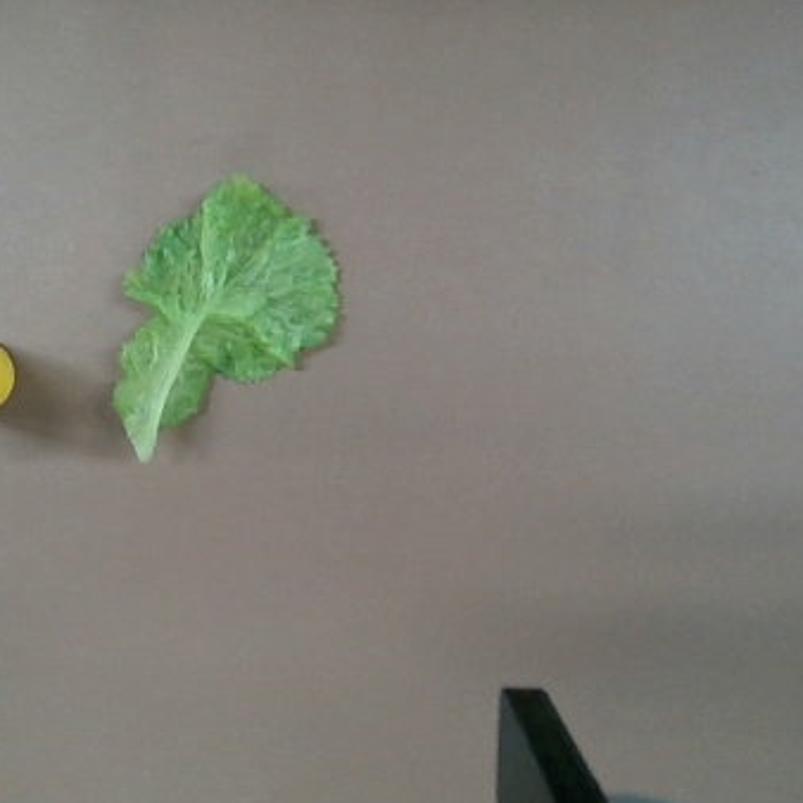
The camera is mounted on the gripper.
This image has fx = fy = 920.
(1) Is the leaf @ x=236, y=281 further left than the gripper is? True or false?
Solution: True.
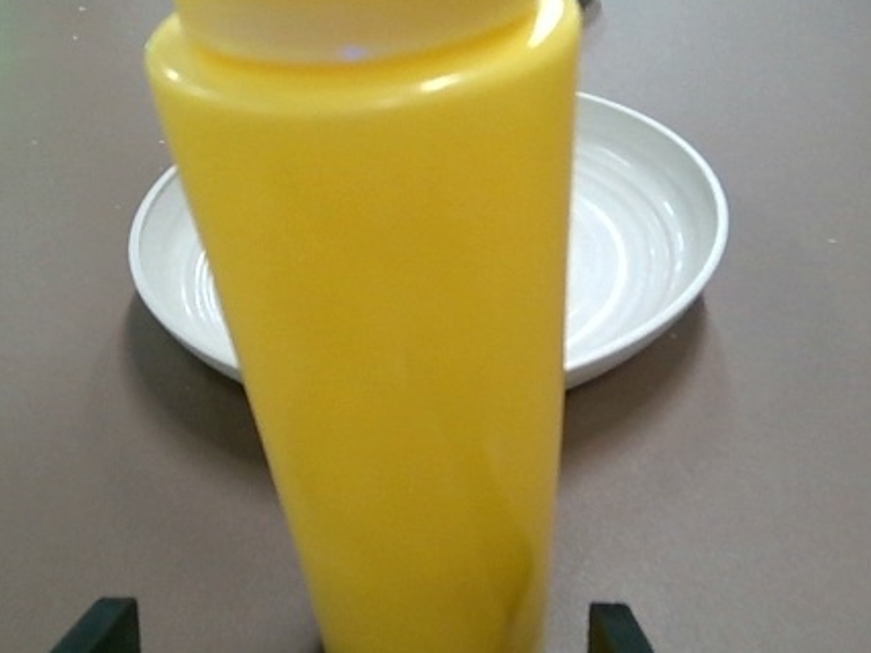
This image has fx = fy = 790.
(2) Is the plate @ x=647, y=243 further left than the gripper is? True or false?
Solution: False.
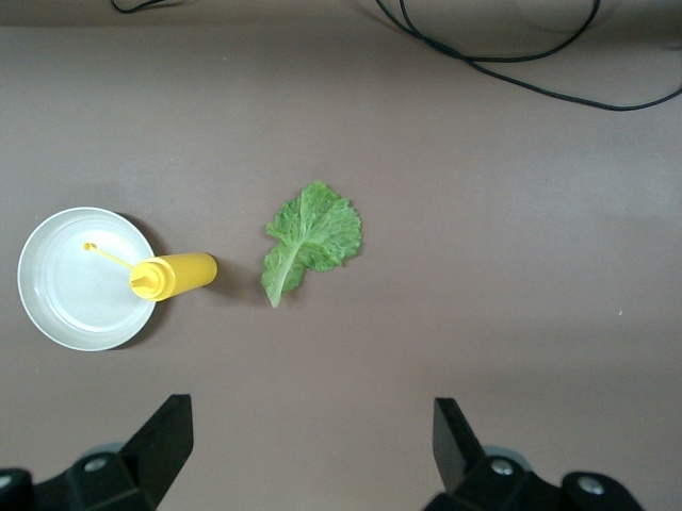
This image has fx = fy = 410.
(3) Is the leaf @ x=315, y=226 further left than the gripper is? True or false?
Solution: True.
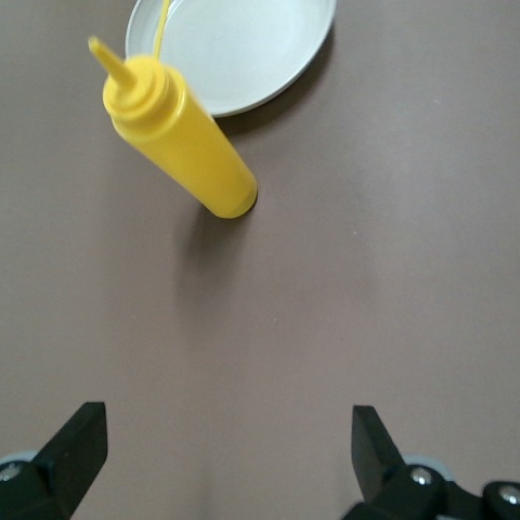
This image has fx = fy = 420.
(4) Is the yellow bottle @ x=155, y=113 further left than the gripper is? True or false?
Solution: True.
